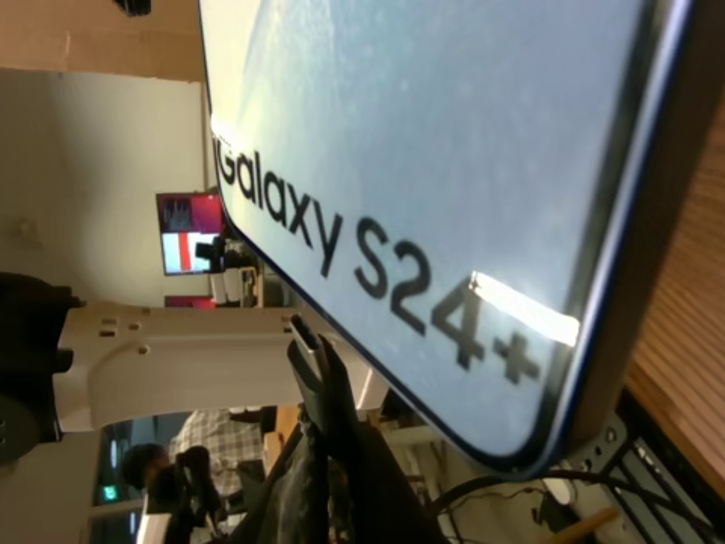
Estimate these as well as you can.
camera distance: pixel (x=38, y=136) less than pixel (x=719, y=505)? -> No.
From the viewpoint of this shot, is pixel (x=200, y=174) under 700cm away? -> Yes.
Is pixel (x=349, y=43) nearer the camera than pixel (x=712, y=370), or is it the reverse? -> Pixel (x=349, y=43).
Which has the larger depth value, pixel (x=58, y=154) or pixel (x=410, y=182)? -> Pixel (x=58, y=154).
